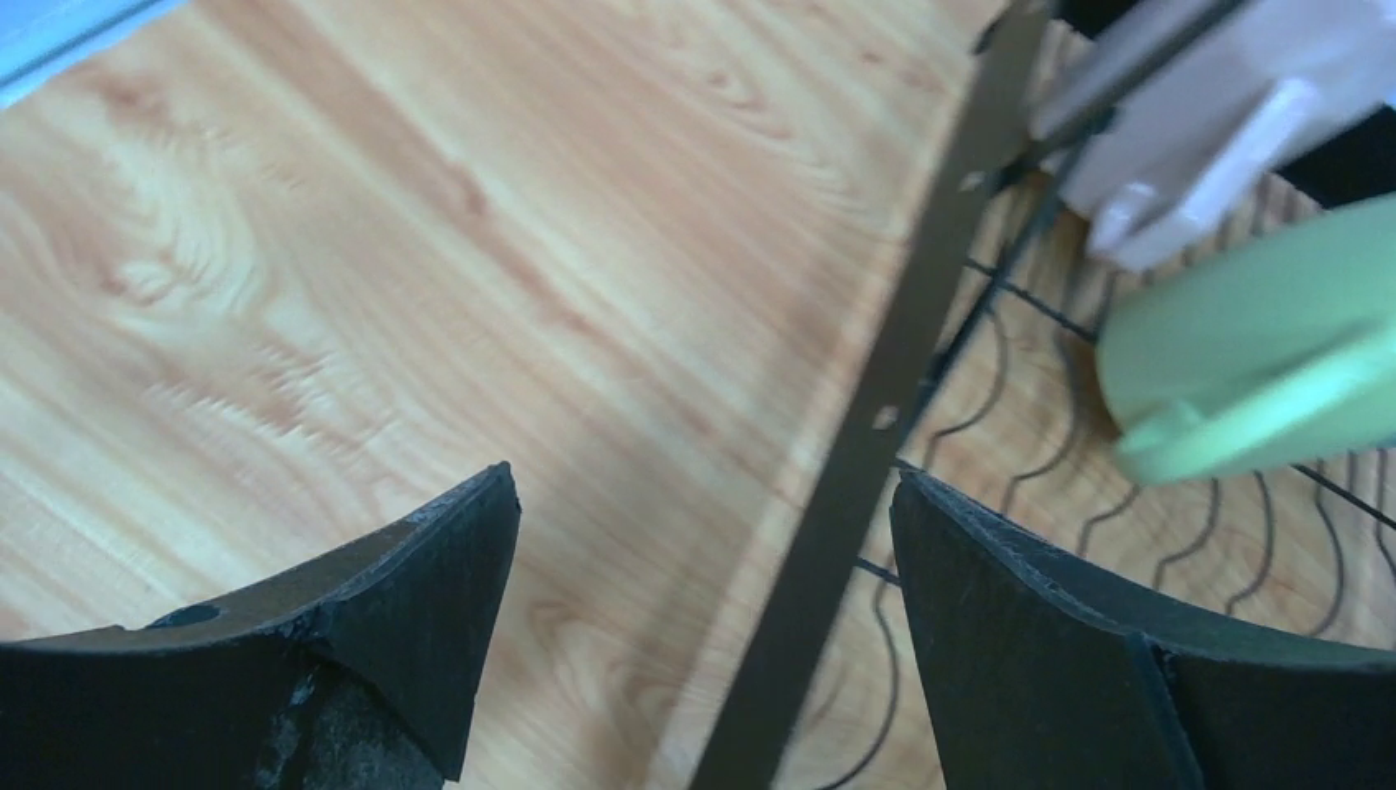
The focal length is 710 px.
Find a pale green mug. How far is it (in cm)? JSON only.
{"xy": [1248, 349], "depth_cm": 23.0}
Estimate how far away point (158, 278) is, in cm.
21.3
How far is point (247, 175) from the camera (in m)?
0.229
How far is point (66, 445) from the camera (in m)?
0.196
